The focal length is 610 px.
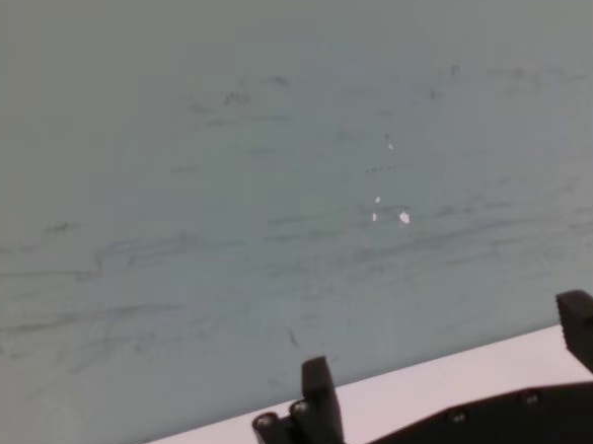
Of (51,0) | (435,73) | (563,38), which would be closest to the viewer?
(51,0)

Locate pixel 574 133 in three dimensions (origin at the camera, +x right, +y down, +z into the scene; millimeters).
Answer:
(237, -76, 522)

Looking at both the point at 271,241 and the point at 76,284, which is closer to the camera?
the point at 76,284

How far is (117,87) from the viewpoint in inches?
15.77

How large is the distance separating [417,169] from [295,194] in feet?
0.34

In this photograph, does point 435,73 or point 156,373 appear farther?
point 435,73

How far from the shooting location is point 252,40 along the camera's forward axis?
16.66 inches

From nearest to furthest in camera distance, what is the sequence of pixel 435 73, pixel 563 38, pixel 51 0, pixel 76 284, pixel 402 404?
pixel 51 0
pixel 76 284
pixel 402 404
pixel 435 73
pixel 563 38

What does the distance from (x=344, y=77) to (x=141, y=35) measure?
0.14 m

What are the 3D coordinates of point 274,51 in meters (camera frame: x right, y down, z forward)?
(-0.015, -0.119, 0.429)

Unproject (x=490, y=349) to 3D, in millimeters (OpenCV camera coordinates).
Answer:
(163, 107, 511)

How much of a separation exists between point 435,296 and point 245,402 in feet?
0.57

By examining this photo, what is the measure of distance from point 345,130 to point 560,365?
0.801ft

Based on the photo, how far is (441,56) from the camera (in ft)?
1.55

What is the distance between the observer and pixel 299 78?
0.44 m

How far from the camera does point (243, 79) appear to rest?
42.5cm

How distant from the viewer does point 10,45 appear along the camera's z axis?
0.38m

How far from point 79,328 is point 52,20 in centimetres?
19.8

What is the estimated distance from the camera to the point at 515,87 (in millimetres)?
497

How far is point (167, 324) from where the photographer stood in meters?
0.43

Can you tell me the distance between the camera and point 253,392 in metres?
0.46

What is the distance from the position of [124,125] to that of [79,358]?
160mm

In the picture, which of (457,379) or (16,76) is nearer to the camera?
(16,76)
